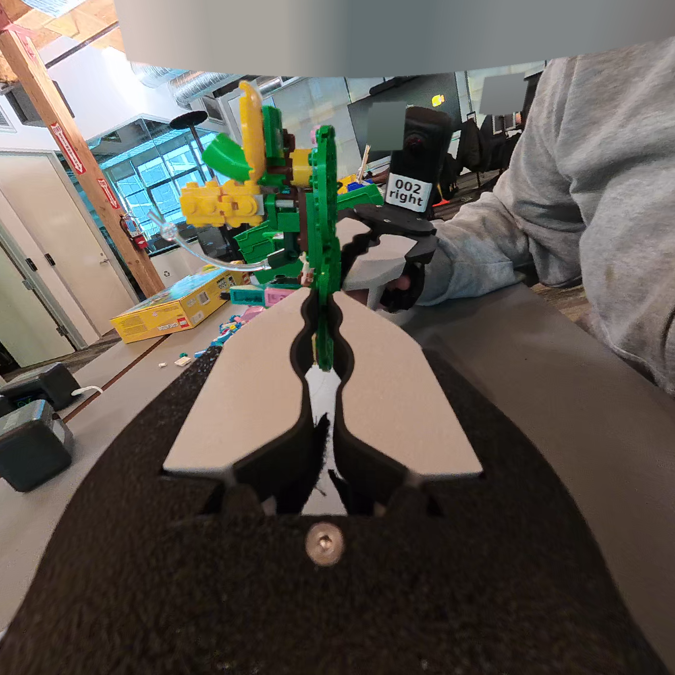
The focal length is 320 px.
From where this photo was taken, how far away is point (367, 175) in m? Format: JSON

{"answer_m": 3.15}

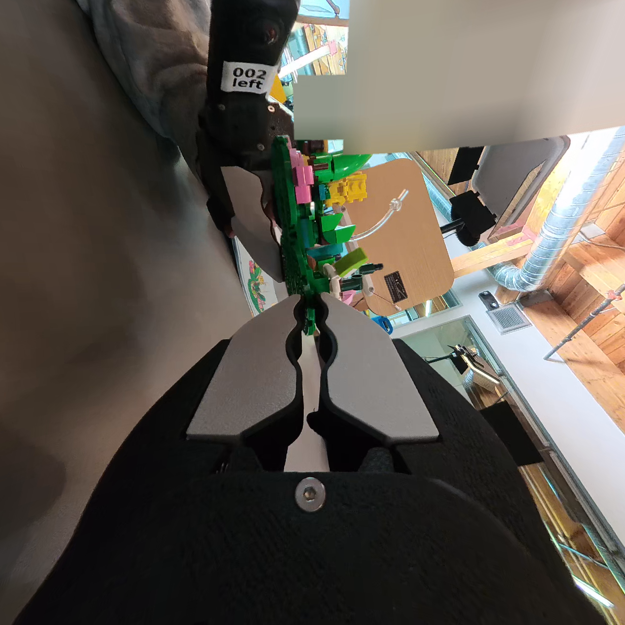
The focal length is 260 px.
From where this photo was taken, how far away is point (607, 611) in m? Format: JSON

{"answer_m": 2.86}

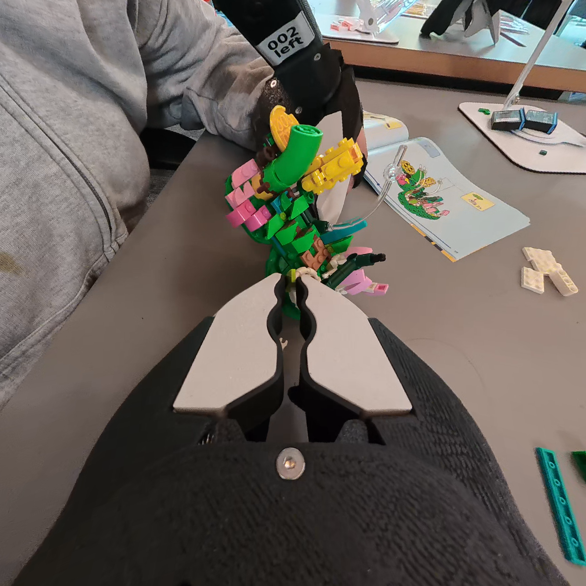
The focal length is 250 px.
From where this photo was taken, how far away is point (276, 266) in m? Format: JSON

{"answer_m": 0.15}

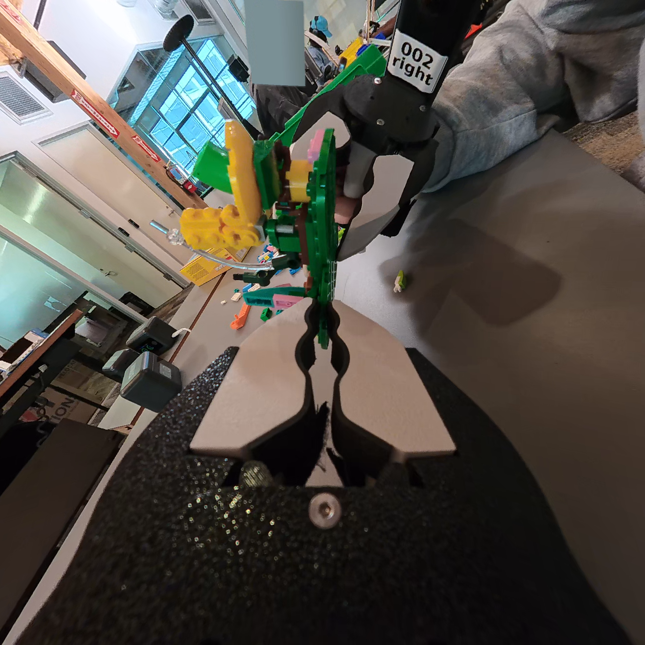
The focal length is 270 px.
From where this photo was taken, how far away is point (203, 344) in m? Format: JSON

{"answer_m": 0.45}

